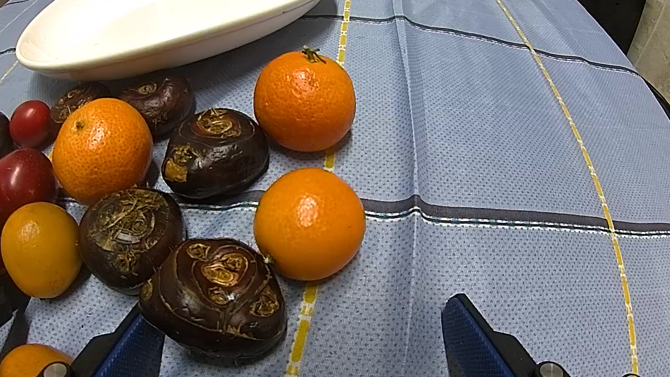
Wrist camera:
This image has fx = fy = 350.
Input: To get the blue checked cloth @ x=465, y=165 over to the large orange @ x=302, y=93, would it have to go right or left in the image?
Output: left
Input: Should the white plate @ x=184, y=4 be moved right or left so that it lands in the horizontal middle of the photo?
Output: right
Input: If the robot picked up the small orange @ x=309, y=218, would it need to carry it left or right to reach the blue checked cloth @ x=465, y=165?
Output: right
Input: Would a 0.029 m gap between the fingers be wide enough for the large orange @ x=302, y=93? (Y/N)
Output: N.
Input: I'm curious, is the small orange @ x=309, y=218 wider than 0.05 m? (Y/N)
Output: N.
Input: Image-space vertical direction needed to move the blue checked cloth @ x=465, y=165 onto the large orange @ x=302, y=93: up or down?
Output: up
Input: Moving the white plate @ x=184, y=4 so it sits at the blue checked cloth @ x=465, y=165: farther from the camera, or closer to the camera?
Output: closer
